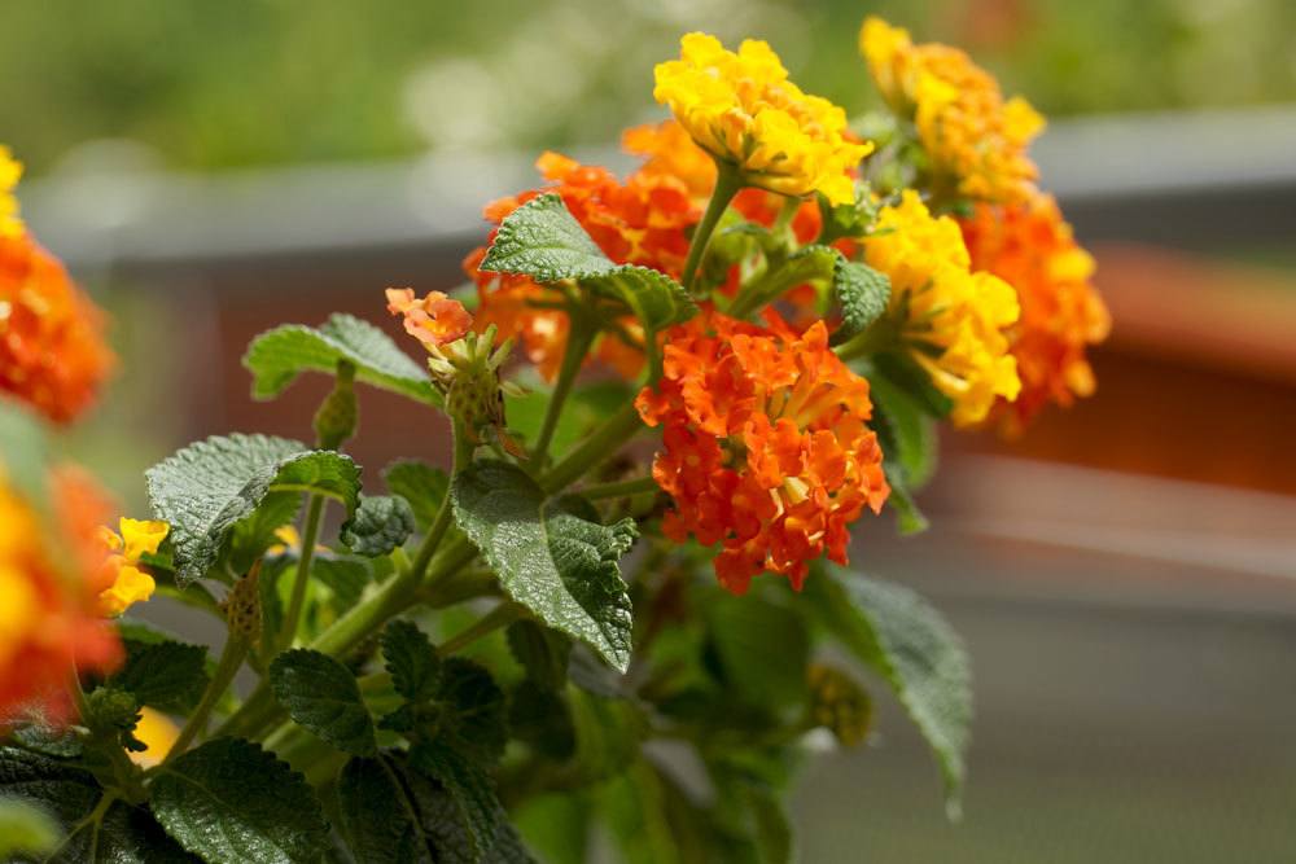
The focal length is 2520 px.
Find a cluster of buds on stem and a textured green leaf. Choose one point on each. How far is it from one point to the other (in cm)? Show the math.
Cluster of buds on stem: at (460, 363), depth ≈ 32.5 cm
Textured green leaf: at (907, 661), depth ≈ 40.7 cm
Gap across the image ≈ 8.0 cm
Depth gap = 40.7 - 32.5 = 8.2 cm
Straight-line distance = √(gap across the image² + depth gap²) = √(8.0² + 8.2²) = 11.5 cm
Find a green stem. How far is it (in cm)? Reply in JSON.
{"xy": [302, 573], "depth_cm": 33.9}
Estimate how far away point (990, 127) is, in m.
0.381
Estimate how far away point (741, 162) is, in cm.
33.7
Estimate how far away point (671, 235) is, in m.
0.349
